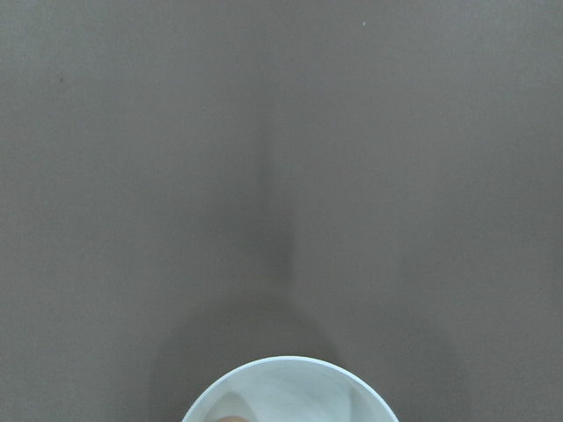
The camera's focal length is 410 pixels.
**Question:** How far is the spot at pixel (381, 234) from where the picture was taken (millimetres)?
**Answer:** 248 mm

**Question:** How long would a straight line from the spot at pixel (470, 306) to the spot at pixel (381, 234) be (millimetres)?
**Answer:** 66 mm

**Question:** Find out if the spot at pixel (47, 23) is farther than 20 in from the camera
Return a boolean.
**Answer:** false

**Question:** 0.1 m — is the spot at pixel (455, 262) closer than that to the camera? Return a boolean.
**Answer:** false

